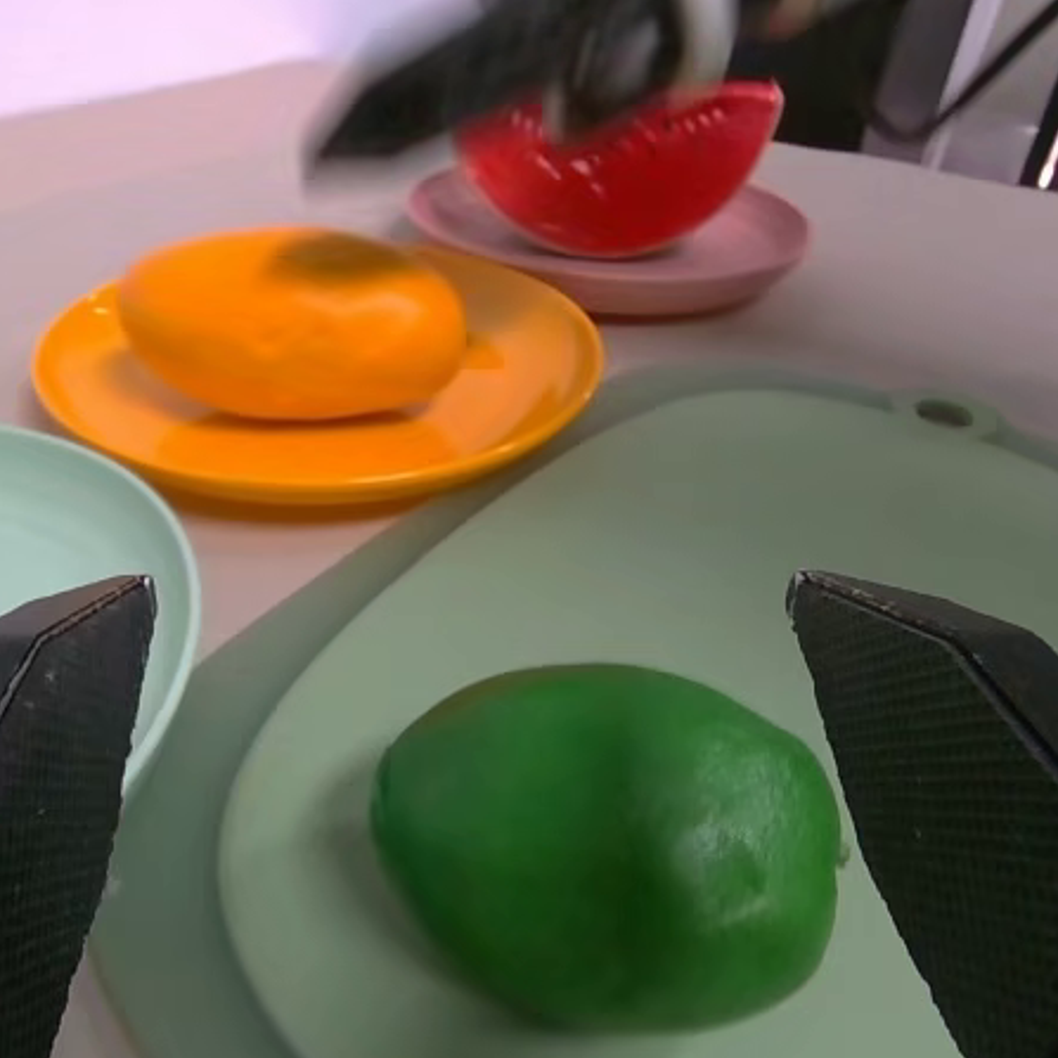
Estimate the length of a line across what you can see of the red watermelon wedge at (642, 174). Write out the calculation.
Actual size ≈ 13.0 cm
Opposite edges: (477, 193), (757, 161)
Apparent size = √((757 - 477)² + (193 - 161)²) = 282 px
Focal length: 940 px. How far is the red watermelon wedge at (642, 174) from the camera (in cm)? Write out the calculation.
Distance from the camera = focal length × actual size / apparent size = 940 × 13.0 / 282 = 43.3 cm
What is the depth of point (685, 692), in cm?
14.4
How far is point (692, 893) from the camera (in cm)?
12.5
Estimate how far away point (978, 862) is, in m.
0.070
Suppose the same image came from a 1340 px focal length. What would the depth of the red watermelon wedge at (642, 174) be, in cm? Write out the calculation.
Distance from the camera = focal length × actual size / apparent size = 1340 × 13.0 / 282 = 61.8 cm
